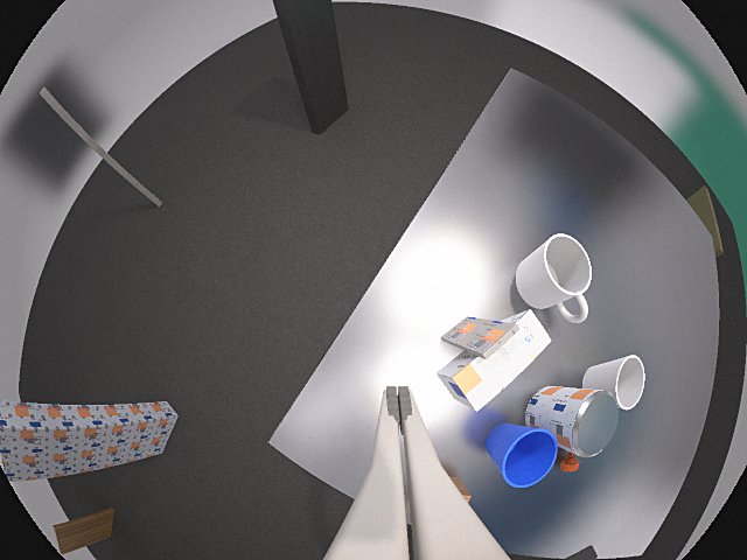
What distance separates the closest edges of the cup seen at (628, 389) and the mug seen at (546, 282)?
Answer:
~0.08 meters.
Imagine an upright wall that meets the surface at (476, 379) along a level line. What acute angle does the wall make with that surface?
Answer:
~90 deg.
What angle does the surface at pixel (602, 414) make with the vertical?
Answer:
~90 deg.
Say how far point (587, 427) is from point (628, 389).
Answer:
~0.15 meters.
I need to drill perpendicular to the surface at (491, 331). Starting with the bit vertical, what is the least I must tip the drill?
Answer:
~73 deg.
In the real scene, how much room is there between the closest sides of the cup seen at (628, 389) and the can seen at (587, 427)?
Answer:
~0.03 meters.
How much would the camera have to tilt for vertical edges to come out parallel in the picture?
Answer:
~73 deg.
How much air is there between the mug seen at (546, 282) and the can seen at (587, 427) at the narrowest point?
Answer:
~0.08 meters.
